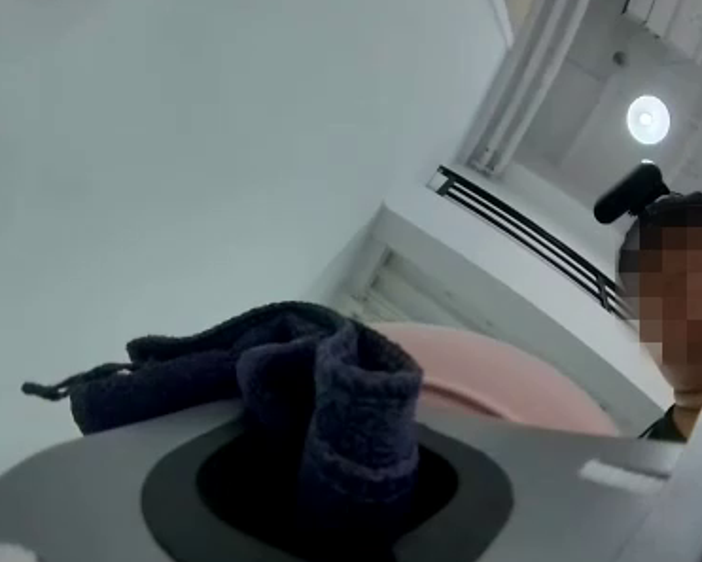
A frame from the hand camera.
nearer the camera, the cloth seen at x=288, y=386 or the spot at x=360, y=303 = The cloth seen at x=288, y=386.
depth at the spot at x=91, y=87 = 17.7 centimeters.
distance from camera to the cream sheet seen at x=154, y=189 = Not found.
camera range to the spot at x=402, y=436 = 6.8 centimeters.
